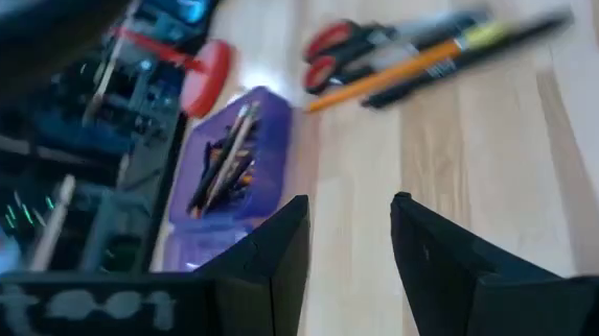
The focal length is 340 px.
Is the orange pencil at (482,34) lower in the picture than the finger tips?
no
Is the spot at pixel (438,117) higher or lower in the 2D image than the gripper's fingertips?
higher
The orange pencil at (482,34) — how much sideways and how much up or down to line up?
9.3 centimeters right, 5.2 centimeters up
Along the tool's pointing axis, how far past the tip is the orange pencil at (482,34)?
about 13.3 centimeters
